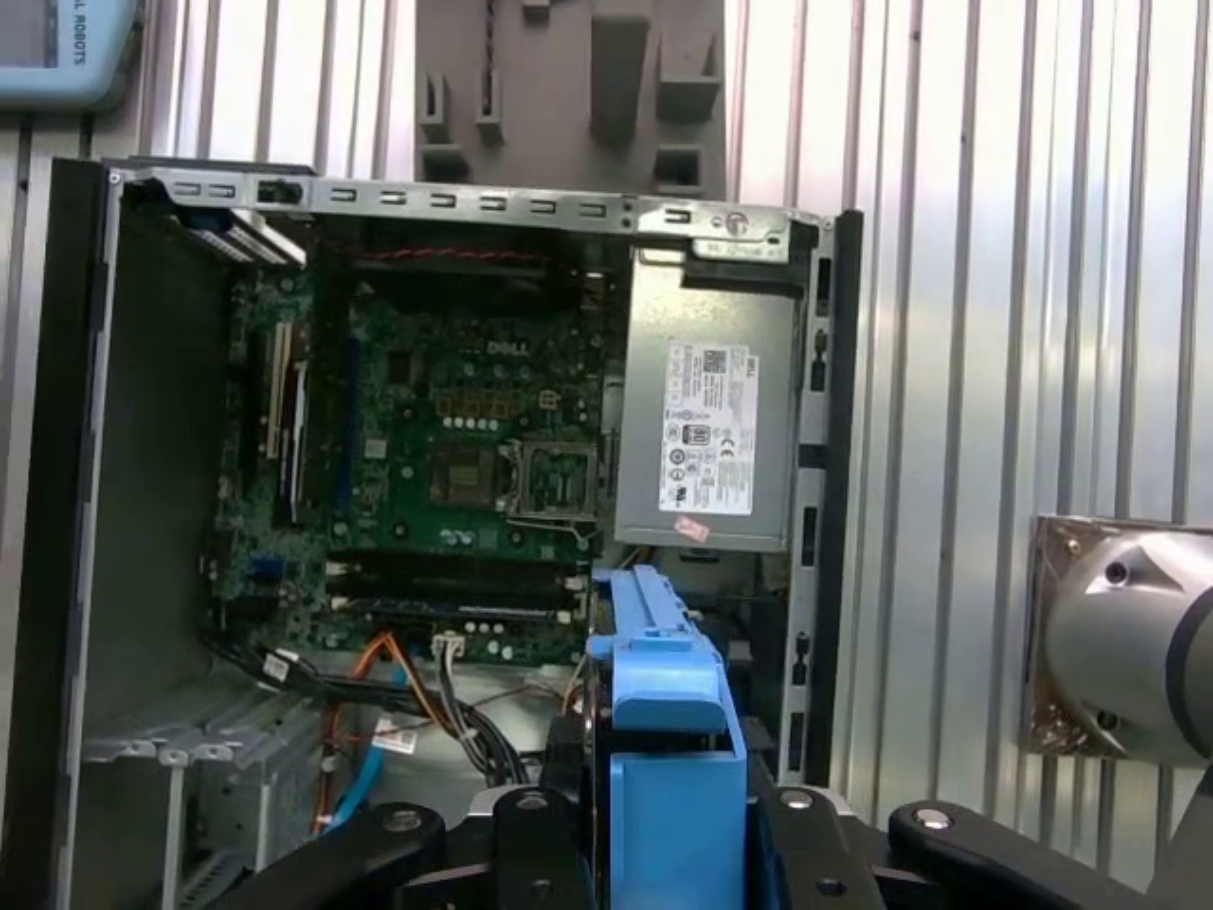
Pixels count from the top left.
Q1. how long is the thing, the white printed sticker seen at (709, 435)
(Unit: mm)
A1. 77

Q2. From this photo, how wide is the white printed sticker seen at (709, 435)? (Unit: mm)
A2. 42

